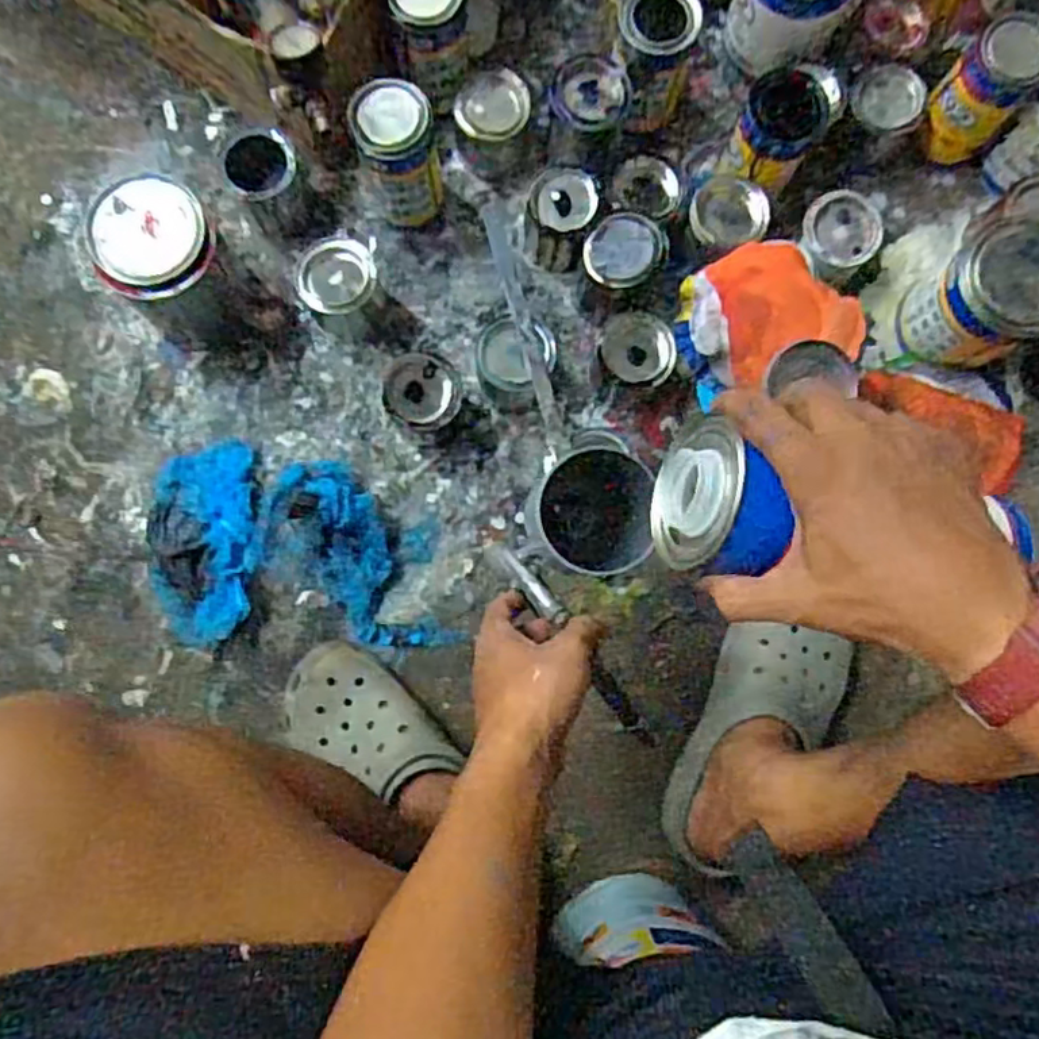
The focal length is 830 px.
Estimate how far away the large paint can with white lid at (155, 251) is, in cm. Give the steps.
Edge pixels: (127, 178), (192, 349)
True size ≈ 16.7 cm
Apparent size = √((192 - 127)² + (349 - 178)²) = 183 px
Depth = focal length × true size / apparent size = 830 × 16.7 / 183 = 75.7 cm
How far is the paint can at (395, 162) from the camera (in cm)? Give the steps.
Edge pixels: (382, 79), (411, 228)
True size ≈ 14.1 cm
Apparent size = √((411 - 382)² + (228 - 79)²) = 152 px
Depth = focal length × true size / apparent size = 830 × 14.1 / 152 = 77.0 cm
